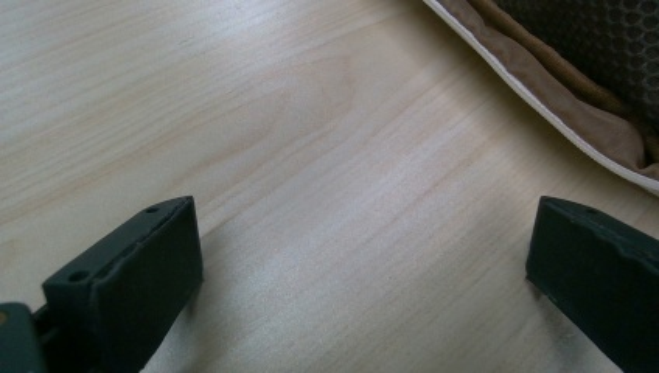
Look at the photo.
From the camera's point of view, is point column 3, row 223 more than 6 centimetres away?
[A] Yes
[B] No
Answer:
A
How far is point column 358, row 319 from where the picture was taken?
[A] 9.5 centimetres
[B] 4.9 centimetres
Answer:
A
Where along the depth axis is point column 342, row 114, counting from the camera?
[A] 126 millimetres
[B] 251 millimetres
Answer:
A
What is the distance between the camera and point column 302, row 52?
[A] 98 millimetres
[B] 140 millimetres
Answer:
B
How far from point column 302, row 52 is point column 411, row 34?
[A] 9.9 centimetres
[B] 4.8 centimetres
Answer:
B
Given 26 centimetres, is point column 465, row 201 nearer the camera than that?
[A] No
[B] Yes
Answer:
B
